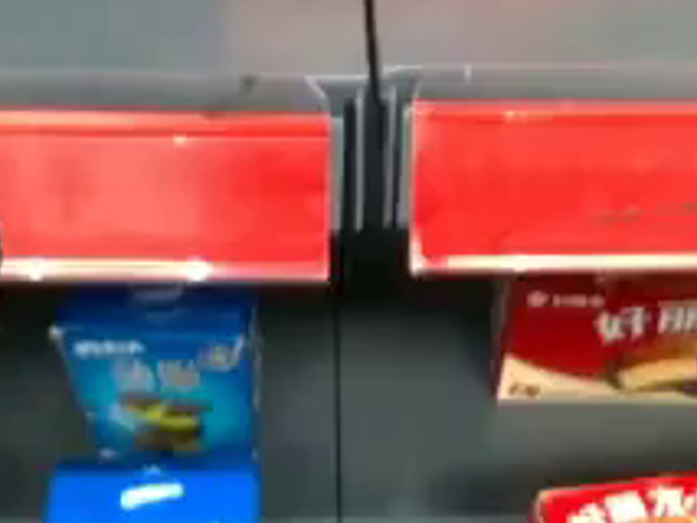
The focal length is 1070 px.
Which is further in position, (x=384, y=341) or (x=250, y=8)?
(x=384, y=341)

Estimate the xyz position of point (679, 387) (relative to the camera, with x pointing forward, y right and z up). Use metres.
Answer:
(0.682, 0.208, -0.079)

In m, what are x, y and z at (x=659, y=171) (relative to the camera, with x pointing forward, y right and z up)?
(0.273, 0.078, 0.023)

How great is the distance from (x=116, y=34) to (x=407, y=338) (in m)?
0.453

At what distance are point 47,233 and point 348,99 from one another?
0.083 metres

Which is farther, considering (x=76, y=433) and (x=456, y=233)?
(x=76, y=433)

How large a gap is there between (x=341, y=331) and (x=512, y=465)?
0.141m

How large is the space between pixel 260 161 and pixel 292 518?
0.409 meters

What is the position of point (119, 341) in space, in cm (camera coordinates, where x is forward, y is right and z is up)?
(56.2, -12.0, -4.2)

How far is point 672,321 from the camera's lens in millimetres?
636

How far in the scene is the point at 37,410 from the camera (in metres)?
0.660

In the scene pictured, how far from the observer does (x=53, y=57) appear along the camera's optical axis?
10.63 inches

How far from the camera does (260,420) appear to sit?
672mm

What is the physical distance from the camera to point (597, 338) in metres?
0.647

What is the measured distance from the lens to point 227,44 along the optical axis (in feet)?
0.913

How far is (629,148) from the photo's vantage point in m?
0.270

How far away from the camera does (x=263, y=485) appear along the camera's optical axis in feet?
2.118

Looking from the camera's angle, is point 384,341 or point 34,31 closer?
point 34,31

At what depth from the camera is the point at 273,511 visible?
636mm

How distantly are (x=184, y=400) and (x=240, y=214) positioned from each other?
338mm

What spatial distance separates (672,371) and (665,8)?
41.7cm
